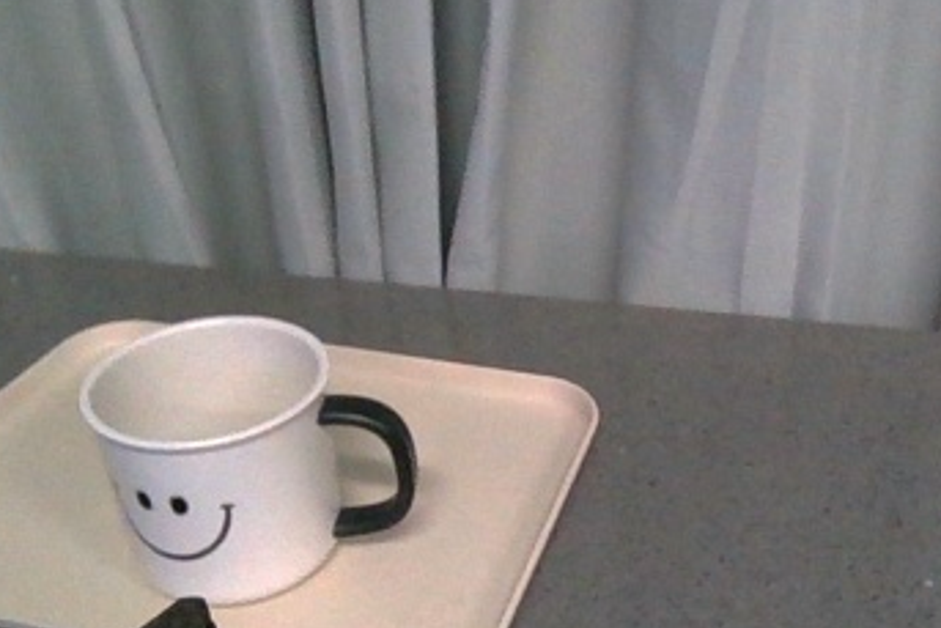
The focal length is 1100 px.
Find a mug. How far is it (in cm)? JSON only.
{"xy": [209, 412], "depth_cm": 46.7}
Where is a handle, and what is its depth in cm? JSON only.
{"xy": [355, 412], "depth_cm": 43.1}
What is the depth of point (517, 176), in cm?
65.3
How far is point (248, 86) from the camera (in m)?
0.647
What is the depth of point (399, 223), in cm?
66.8
